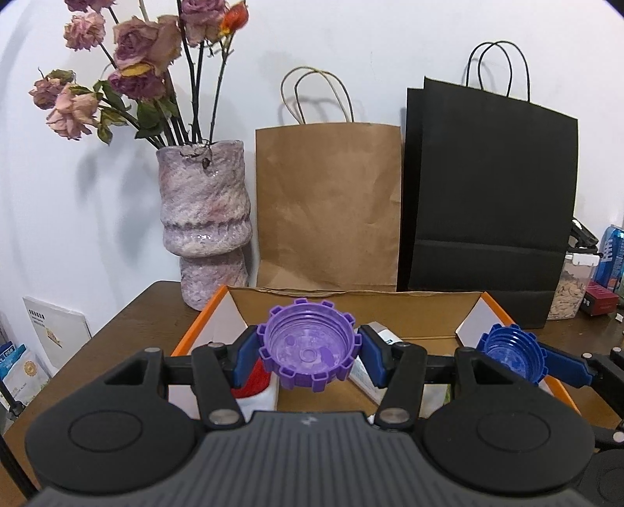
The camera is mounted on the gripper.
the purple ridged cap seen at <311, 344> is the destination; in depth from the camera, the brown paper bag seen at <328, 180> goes closer
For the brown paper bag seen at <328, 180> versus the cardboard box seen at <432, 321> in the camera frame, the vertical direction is up.
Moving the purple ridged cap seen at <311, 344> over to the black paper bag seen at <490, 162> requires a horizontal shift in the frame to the right.
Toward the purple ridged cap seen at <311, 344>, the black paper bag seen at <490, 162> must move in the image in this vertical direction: down.
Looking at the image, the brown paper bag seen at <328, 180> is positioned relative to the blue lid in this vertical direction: up.
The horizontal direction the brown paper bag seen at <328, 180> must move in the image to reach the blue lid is right.
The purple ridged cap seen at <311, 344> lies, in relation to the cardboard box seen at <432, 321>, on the left side of it in the image.
